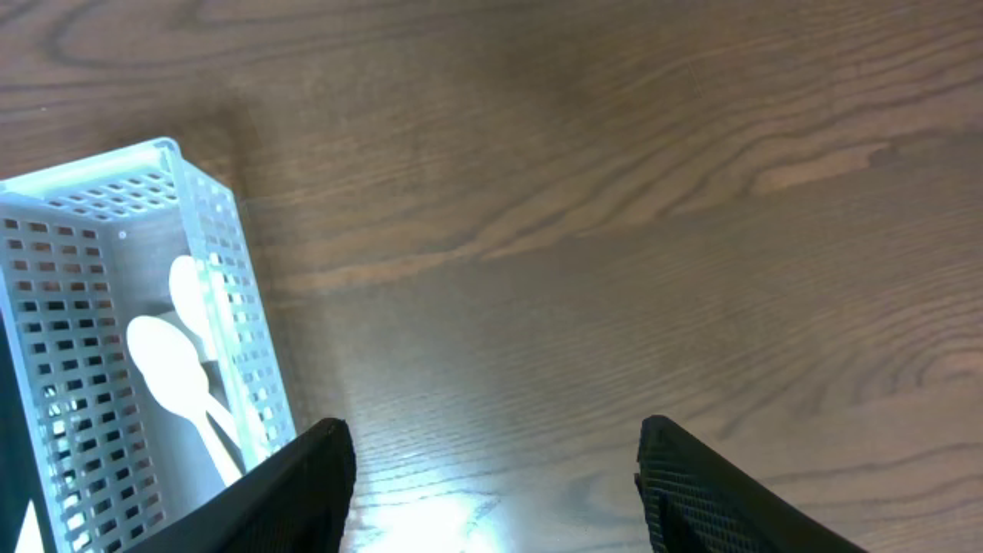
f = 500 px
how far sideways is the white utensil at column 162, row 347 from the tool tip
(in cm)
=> left: 24.0 cm
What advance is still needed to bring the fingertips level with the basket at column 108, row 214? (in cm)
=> 27.9 cm
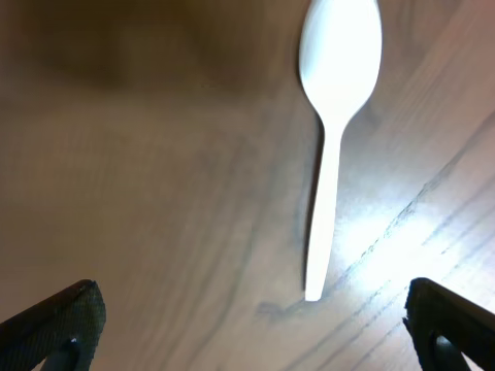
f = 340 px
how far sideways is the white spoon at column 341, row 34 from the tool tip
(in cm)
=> right: 3.9 cm
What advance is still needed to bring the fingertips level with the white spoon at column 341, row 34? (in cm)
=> 8.3 cm
